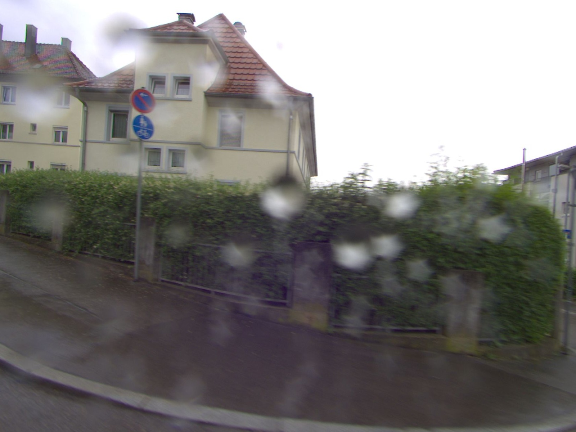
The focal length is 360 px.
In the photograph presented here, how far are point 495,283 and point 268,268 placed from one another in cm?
332

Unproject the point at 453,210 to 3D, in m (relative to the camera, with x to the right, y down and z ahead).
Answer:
(2.39, -0.08, 5.08)

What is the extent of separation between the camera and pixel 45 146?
2780 cm

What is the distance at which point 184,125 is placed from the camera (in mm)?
13701

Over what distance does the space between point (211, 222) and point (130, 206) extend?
7.21 feet

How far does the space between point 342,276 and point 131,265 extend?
4100mm

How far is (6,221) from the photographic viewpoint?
32.1 ft

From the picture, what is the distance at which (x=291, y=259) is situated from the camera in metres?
4.97

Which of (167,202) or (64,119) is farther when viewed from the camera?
(64,119)

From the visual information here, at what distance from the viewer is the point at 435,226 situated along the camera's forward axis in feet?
16.3

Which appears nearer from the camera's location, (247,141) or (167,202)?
(167,202)

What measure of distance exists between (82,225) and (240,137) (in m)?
7.77

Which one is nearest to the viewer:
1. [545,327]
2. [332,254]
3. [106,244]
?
[332,254]

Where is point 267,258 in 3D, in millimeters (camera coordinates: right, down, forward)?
(-292, 586, 5059)

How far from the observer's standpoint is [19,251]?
25.6ft

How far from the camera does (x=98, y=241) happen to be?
7.30m

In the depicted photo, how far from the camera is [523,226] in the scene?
17.5 ft

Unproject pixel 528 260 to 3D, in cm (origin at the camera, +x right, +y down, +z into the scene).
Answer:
(371, 66, 536)

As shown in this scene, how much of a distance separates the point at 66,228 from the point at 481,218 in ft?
26.7

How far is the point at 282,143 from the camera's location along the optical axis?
45.8ft

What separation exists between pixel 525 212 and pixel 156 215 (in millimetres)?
6175

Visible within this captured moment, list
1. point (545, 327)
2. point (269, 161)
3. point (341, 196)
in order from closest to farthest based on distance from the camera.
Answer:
point (341, 196) < point (545, 327) < point (269, 161)
